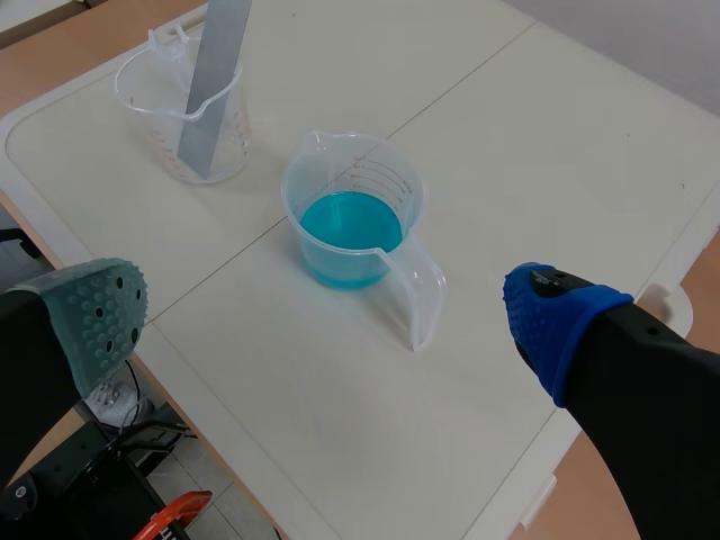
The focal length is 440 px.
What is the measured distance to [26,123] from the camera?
40.7 centimetres

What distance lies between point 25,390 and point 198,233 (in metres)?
0.300

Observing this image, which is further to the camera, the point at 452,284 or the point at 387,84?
the point at 387,84

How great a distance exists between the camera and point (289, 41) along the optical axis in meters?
0.480

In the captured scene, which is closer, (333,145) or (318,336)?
(333,145)

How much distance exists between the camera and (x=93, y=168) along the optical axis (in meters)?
0.390

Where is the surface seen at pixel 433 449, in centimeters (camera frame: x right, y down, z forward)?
(4.6, 12.4, 29.9)

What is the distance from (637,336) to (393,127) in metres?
0.383

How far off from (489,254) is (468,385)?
11.3 cm

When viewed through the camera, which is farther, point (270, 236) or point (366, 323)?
point (270, 236)

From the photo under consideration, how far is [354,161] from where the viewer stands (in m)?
0.316

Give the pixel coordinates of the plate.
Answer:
(213, 86)

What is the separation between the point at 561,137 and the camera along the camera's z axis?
43.4 centimetres

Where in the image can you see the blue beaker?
(351, 214)

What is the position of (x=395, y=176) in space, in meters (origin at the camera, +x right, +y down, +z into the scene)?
(0.020, -0.065, 0.313)

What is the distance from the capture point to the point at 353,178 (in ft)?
1.085

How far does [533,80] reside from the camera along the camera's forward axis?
469mm

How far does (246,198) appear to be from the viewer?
383mm

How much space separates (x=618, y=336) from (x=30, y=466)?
593 millimetres
